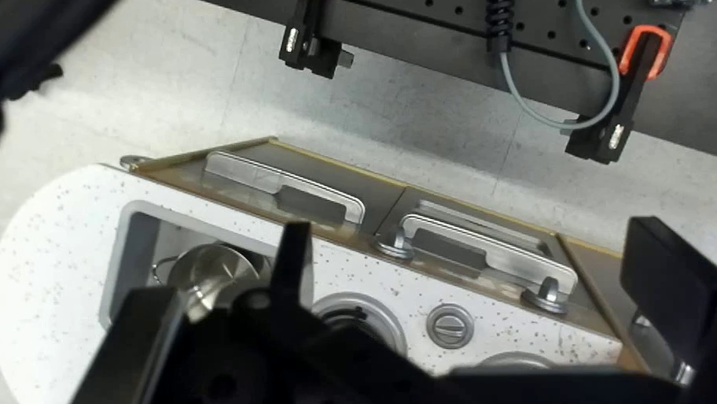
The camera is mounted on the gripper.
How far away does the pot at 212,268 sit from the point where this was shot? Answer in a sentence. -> The pot at 212,268 is at a depth of 29.8 inches.
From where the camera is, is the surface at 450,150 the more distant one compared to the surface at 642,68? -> Yes.
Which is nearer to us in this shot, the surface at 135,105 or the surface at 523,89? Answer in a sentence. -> Between the surface at 135,105 and the surface at 523,89, the one more in the foreground is the surface at 523,89.
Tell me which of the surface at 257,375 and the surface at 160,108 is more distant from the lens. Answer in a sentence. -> For the surface at 257,375 versus the surface at 160,108, the deeper object is the surface at 160,108.
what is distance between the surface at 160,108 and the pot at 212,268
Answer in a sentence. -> The real-world distance between the surface at 160,108 and the pot at 212,268 is approximately 29.2 inches.
